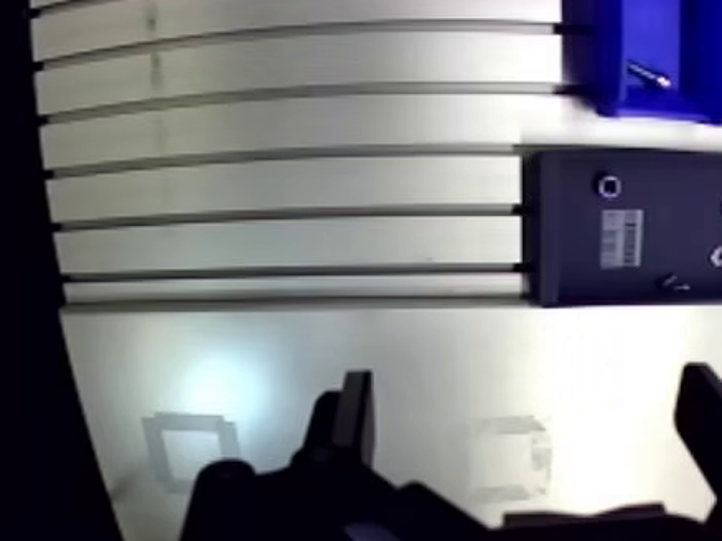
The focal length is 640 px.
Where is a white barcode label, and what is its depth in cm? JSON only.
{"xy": [622, 220], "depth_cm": 50.6}
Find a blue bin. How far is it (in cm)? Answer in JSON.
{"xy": [676, 33], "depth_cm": 45.3}
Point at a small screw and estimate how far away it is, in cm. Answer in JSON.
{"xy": [719, 256], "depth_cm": 51.7}
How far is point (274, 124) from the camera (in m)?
0.484
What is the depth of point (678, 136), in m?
0.485
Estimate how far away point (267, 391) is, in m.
0.559
